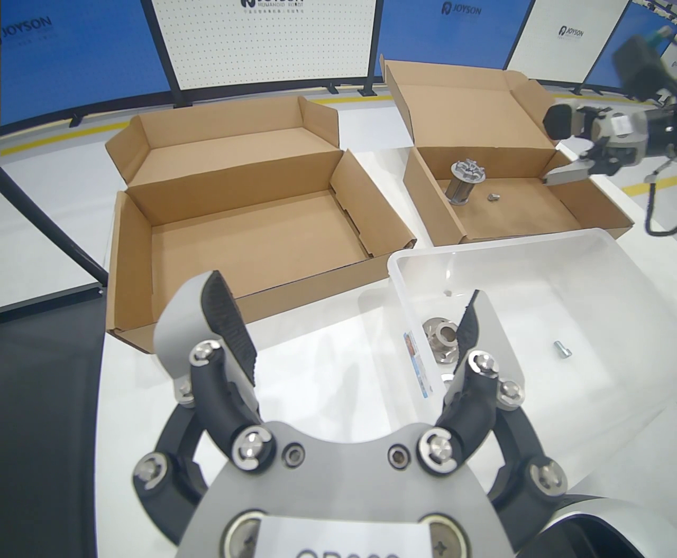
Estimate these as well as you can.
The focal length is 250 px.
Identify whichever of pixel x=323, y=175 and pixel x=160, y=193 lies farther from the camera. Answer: Of pixel x=323, y=175 and pixel x=160, y=193, the one with the larger depth is pixel x=323, y=175.
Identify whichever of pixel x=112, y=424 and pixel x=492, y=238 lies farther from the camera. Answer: Of pixel x=112, y=424 and pixel x=492, y=238, the one with the larger depth is pixel x=492, y=238.
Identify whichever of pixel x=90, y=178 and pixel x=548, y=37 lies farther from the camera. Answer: Of pixel x=90, y=178 and pixel x=548, y=37, the one with the larger depth is pixel x=548, y=37.
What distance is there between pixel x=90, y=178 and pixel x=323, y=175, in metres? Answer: The actual distance between pixel x=90, y=178 and pixel x=323, y=175 is close to 1.474 m.
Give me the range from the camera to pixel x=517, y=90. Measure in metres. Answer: The camera sees pixel x=517, y=90 at a depth of 0.530 m.
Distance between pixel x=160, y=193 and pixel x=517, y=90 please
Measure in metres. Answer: Pixel x=517, y=90 lies at a distance from pixel x=160, y=193 of about 0.746 m.
